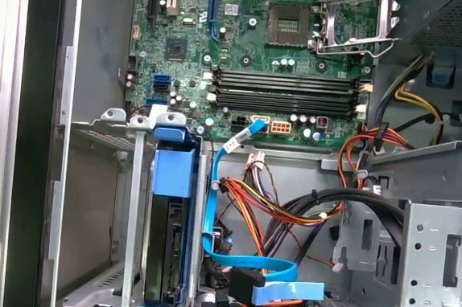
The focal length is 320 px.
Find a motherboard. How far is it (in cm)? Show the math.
Location: (230, 60)
Edges: (129, 62), (371, 75)
Apparent size = √((371 - 129)² + (75 - 62)²) = 242 px
Physical size ≈ 24.6 cm
Distance from the camera = focal length · physical size / apparent size = 320 · 24.6 / 242 = 32.5 cm
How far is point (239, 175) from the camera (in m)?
0.338
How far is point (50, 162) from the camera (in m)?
0.178
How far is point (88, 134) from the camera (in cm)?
23.9
